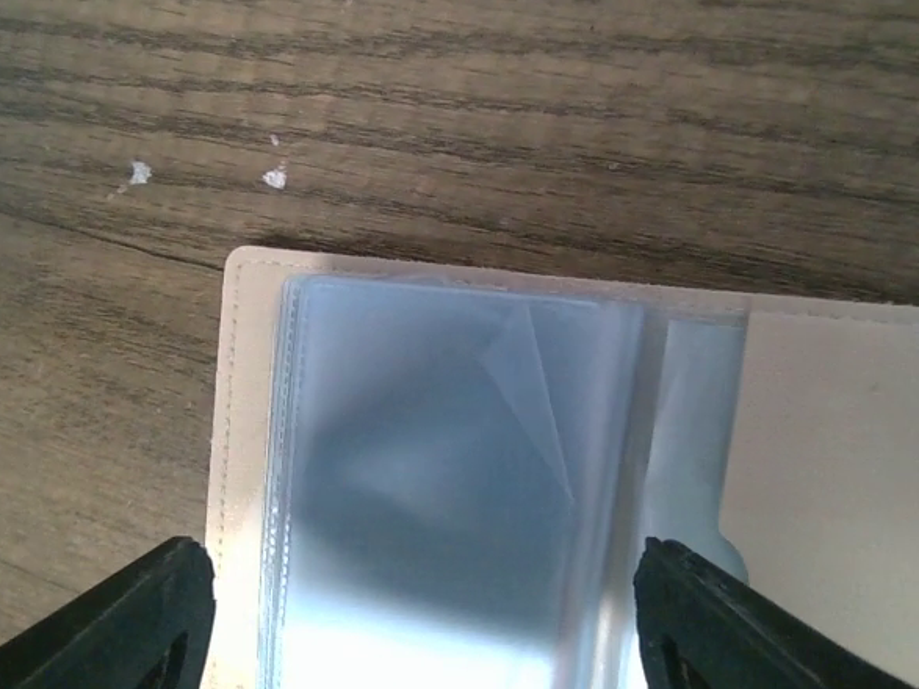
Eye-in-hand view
Estimate how far from the lens the card holder at 465,483 is. Reply in plain English.
The camera is 10.9cm from the card holder at 465,483.

What lateral offset separates the card holder at 465,483 from the gripper's fingertips? Reply in plain English.
0.7cm to the right, more or less.

In the gripper's frame of reference, is the card holder at 465,483 up or down from the jaws' axis, and how much? Reply in plain English.
Moving 0.5cm up aligns it.

